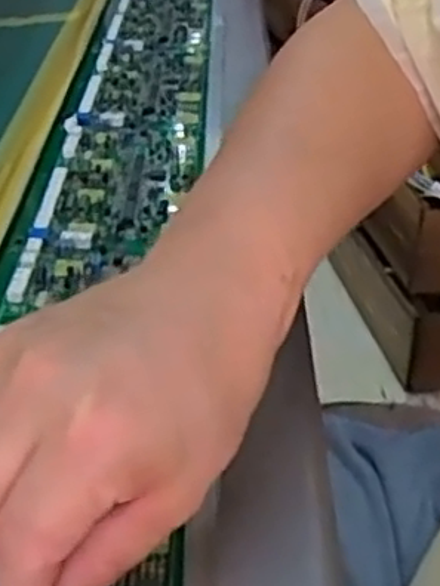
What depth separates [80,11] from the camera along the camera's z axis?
28.22 inches

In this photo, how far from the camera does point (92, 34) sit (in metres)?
0.695

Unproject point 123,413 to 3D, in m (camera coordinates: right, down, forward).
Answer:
(-0.025, 0.031, 0.232)

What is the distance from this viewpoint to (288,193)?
306 mm

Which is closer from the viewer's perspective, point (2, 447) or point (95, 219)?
point (2, 447)

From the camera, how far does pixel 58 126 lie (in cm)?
55.2

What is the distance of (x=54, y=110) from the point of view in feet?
1.880

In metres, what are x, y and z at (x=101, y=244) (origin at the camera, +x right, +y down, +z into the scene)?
(-0.061, -0.025, 0.443)

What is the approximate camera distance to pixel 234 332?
259 millimetres

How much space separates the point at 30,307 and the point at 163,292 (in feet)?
0.513

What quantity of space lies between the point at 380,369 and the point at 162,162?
0.271 metres

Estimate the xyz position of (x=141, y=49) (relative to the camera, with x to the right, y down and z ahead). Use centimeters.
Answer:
(-6.3, -19.7, 69.2)

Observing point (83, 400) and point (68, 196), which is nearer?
point (83, 400)

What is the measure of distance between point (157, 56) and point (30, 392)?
496 millimetres

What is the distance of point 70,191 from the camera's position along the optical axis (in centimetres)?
48.5

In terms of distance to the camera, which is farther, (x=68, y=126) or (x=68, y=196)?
(x=68, y=126)

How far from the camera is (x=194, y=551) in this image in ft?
0.935

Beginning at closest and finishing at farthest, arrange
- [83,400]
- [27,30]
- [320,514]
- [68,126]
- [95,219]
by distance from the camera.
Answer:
1. [83,400]
2. [320,514]
3. [95,219]
4. [68,126]
5. [27,30]

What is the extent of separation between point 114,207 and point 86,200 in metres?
0.018

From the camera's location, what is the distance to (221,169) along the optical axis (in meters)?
0.323

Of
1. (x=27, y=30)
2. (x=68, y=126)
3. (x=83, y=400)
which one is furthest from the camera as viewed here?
(x=27, y=30)

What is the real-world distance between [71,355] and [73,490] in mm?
35

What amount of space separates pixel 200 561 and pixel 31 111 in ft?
1.208
